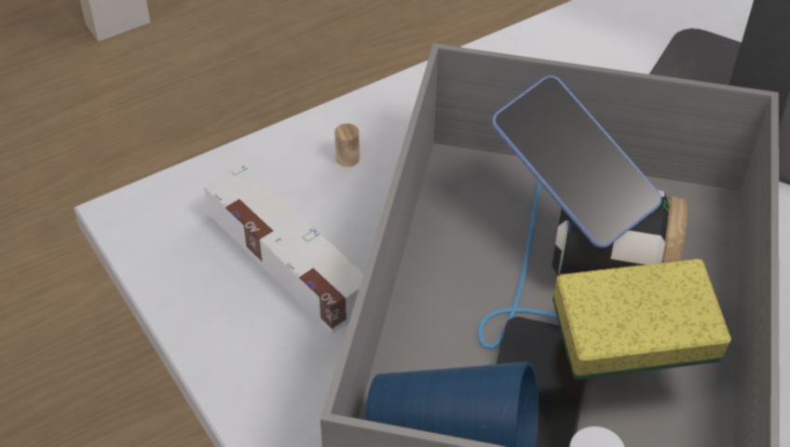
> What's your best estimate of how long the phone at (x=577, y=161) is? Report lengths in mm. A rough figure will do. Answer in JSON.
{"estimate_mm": 143}
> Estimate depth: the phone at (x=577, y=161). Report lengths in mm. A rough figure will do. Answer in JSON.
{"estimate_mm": 967}
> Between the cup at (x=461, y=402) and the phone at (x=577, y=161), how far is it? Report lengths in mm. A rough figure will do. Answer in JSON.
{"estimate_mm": 240}
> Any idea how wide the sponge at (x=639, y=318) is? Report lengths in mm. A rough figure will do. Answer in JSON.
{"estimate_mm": 78}
